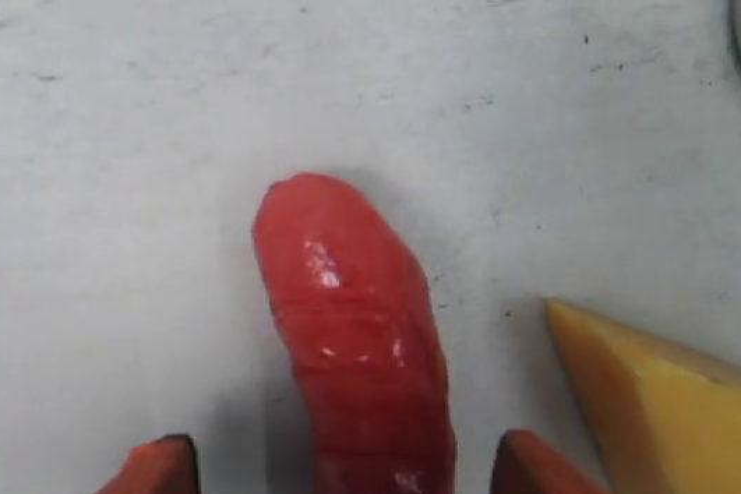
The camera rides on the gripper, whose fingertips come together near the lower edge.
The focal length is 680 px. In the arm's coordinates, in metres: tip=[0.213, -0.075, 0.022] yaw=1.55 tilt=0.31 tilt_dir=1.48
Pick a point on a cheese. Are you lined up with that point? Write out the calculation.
Cheese: pixel (691, 429)
Going straight down, the gripper lands at: (349, 486)
Gap right in the picture ≈ 0.064 m
Gap up in the picture ≈ 0.005 m
Picture right, in the arm's axes = (cos(yaw), sin(yaw)) = (cos(1.55), sin(1.55)) = (0.021, 1.000)
Picture up, in the arm's axes = (-sin(yaw), cos(yaw)) = (-1.000, 0.021)
Move = gap right × picture right + gap up × picture up = 0.064 × (0.021, 1.000) + 0.005 × (-1.000, 0.021) = (-0.004, 0.064) m
Goal = tip + move = (0.213, -0.075) + (-0.004, 0.064) = (0.209, -0.011) m
Length of the move = √((-0.004)² + 0.064²) = 0.064 m
Lined up (within 0.02 m)? 0.064 ≥ 0.02, so no
